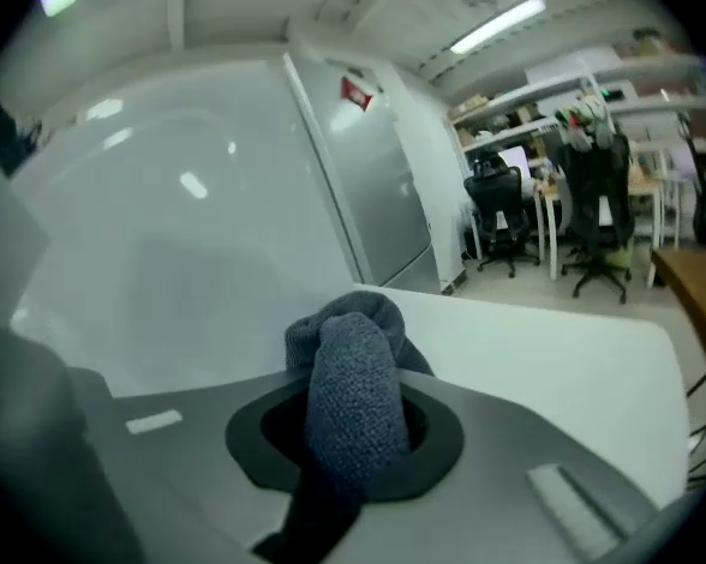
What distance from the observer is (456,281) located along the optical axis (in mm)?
1607

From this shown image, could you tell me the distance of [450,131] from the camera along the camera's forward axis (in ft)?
5.236

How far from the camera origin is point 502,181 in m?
1.028

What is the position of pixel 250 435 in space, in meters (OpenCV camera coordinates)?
(-0.036, 0.054, 0.048)

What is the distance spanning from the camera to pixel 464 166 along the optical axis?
167.5 centimetres

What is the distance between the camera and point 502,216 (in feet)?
3.956

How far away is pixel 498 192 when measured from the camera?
1092mm

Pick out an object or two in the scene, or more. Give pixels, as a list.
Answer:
- bunched cloth (354, 395)

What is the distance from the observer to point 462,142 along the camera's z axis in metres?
1.657

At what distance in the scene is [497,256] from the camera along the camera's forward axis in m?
1.611
